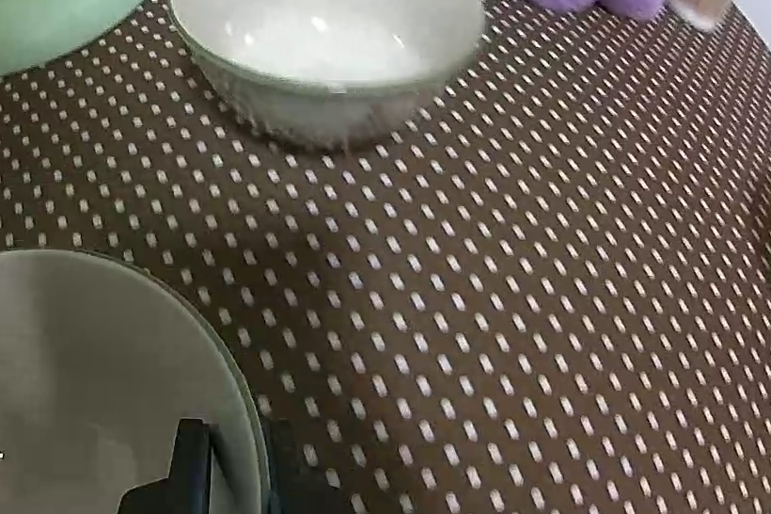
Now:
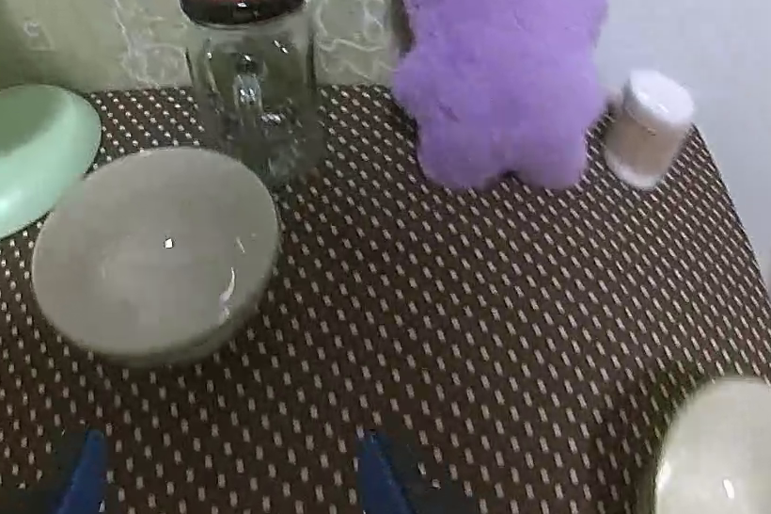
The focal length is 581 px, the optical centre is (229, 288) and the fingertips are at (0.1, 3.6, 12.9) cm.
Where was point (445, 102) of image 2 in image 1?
out of view
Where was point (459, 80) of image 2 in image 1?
out of view
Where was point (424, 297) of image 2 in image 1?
[560, 105]
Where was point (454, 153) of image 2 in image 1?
out of view
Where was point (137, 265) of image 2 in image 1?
[288, 38]
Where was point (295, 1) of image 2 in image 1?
out of view
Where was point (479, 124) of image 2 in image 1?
out of view
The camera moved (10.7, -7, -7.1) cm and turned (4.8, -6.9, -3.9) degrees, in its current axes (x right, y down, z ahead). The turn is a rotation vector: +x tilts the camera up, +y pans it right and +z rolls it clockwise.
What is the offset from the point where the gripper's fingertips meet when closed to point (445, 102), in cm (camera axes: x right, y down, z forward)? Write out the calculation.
Same point in image 1: out of view, so can't triangulate
Depth by eye: about 30.9 cm
Right of the camera: about 12.6 cm
Down from the camera: about -10.9 cm
Offset = (right, down, depth) - fingertips = (12.6, -10.9, 30.9) - (0.1, 3.6, 12.9) = (12.5, -14.5, 18.0) cm
Between the fingers? no
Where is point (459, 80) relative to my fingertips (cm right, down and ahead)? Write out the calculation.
Same point in image 1: out of view, so can't triangulate
Depth by eye: about 29.9 cm
Right of the camera: about 13.2 cm
Down from the camera: about -11.9 cm
Offset = (right, down, depth) - fingertips = (13.2, -11.9, 29.9) - (0.1, 3.6, 12.9) = (13.1, -15.5, 17.0) cm
Between the fingers? no
